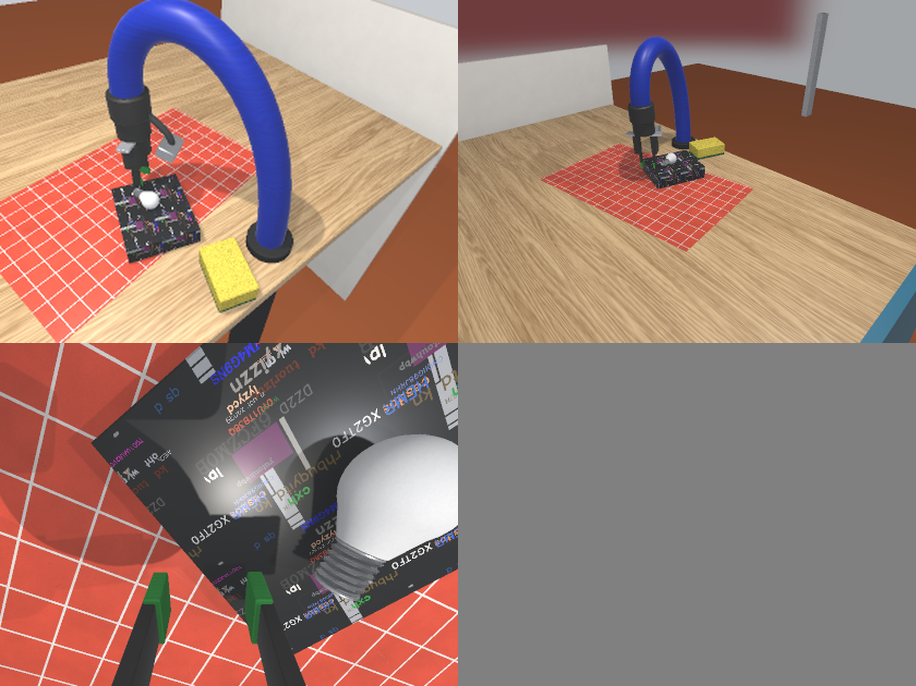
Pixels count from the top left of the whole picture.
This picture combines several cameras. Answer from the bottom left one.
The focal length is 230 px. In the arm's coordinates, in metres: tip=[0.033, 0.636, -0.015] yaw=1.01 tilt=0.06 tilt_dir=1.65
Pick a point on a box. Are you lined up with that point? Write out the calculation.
Box: at (321, 402)
Where the gripper would land: (203, 546)
Gap right in the picture ≈ 0.039 m
Gap up in the picture ≈ 0.070 m
Picture right, in the arm's axes = (cos(yaw), sin(yaw)) = (cos(1.01), sin(1.01)) = (0.532, 0.847)
Picture up, in the arm's axes = (-sin(yaw), cos(yaw)) = (-0.847, 0.532)
Move = gap right × picture right + gap up × picture up = 0.039 × (0.532, 0.847) + 0.070 × (-0.847, 0.532) = (-0.039, 0.070) m
New position = tip + move = (0.033, 0.636) + (-0.039, 0.070) = (-0.006, 0.706) m
Length of the move = √((-0.039)² + 0.070²) = 0.080 m
Lined up (within 0.02 m)? 0.080 ≥ 0.02, so no
